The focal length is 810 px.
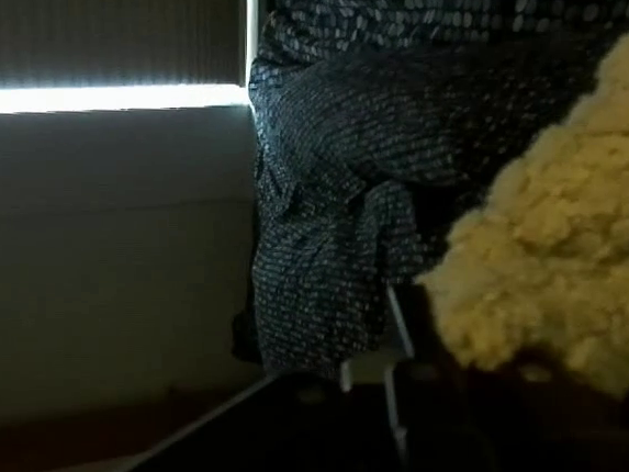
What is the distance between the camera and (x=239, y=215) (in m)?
1.230

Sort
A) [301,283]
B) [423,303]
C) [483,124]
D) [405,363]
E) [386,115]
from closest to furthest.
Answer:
1. [405,363]
2. [423,303]
3. [483,124]
4. [386,115]
5. [301,283]

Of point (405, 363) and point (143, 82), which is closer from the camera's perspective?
point (405, 363)

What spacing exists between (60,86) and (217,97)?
0.220 meters

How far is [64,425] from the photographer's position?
1.187 m

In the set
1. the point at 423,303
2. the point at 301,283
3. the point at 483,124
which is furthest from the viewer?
the point at 301,283

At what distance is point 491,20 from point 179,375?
809mm

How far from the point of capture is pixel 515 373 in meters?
0.129

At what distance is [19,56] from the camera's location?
1011mm

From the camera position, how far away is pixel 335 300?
61.1 centimetres

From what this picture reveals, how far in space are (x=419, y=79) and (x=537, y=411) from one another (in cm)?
41.9

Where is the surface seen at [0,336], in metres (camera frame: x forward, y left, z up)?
(1.114, 0.443, -0.142)

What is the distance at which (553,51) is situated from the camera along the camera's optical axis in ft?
1.541

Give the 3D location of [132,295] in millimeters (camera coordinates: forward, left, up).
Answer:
(1187, 272, -89)

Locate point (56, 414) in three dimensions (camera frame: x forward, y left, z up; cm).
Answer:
(118.1, 38.5, -26.6)

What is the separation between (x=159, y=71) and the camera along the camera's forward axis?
3.608ft

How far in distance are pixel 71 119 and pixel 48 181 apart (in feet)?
0.300

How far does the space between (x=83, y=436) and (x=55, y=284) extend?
236 mm

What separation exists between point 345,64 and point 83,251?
58.8 cm

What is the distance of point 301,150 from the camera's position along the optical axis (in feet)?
2.566

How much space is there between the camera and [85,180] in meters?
1.104

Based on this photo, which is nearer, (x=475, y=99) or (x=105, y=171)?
(x=475, y=99)

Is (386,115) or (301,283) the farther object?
(301,283)
